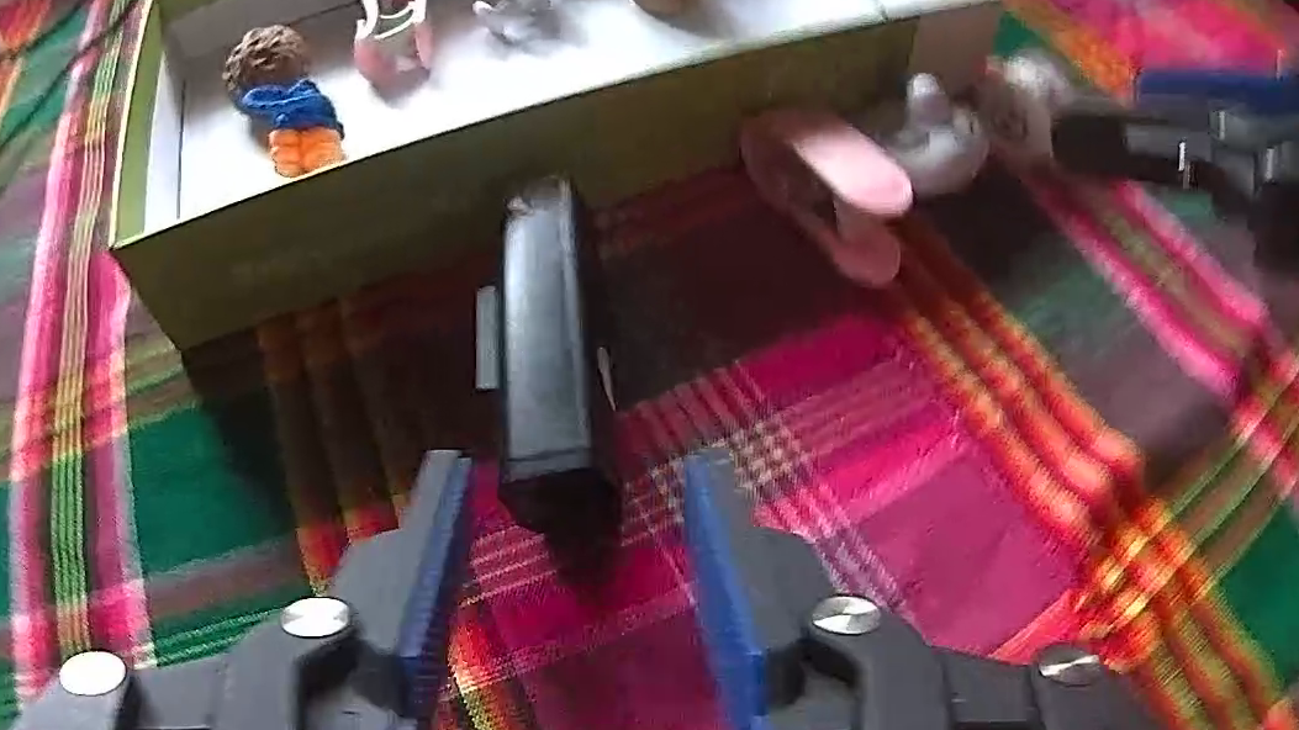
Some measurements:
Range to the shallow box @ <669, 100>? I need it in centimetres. Approx. 16.5 centimeters.
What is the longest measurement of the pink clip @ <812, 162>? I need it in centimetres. Approx. 4.4 centimeters.
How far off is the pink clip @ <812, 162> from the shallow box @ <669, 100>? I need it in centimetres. Approx. 3.4 centimeters.
